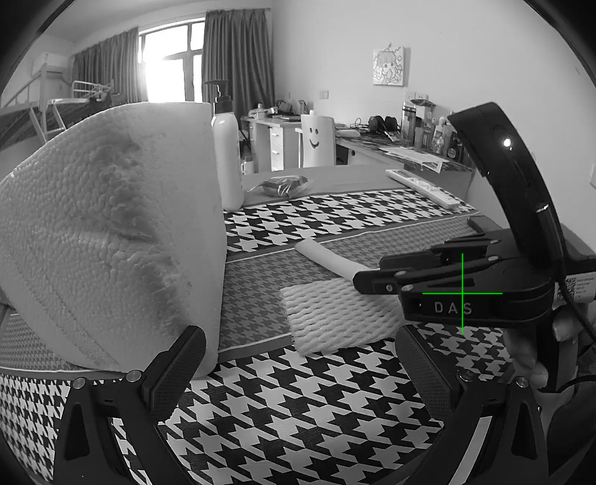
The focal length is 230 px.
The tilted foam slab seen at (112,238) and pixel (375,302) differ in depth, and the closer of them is the tilted foam slab seen at (112,238).
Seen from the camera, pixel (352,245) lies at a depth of 26.7 centimeters.
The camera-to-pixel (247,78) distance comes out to 269.0 centimeters.
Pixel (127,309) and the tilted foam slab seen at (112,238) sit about 3.9 centimeters from each other.
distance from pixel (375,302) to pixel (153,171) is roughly 17.7 centimeters
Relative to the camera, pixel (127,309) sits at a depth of 8.5 centimeters.
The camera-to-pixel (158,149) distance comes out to 7.3 centimeters.
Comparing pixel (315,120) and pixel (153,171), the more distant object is pixel (315,120).
